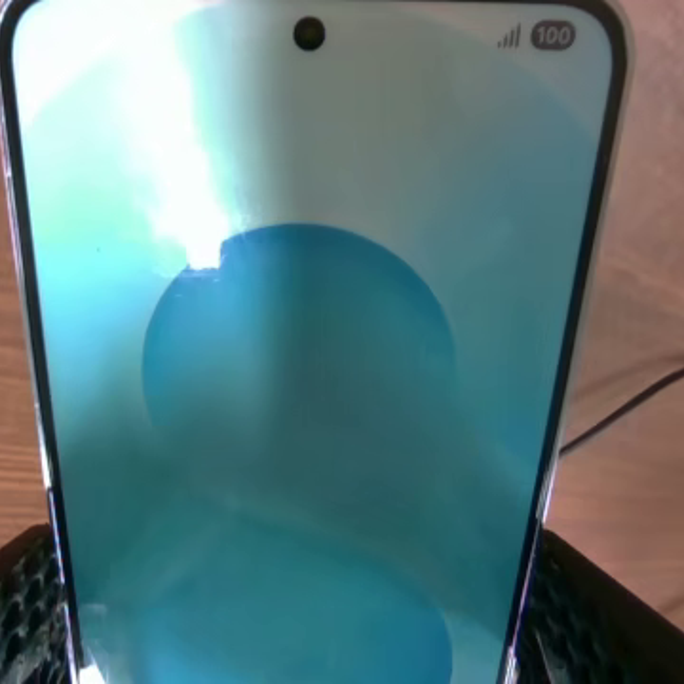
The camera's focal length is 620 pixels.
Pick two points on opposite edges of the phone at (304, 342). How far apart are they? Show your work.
Actual size ≈ 6.8 cm
Edges: (29, 342), (574, 342)
Size in the image = 574 − 29 = 545 px
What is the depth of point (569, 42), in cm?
6.4
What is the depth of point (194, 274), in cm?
7.3
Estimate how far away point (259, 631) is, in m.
0.091
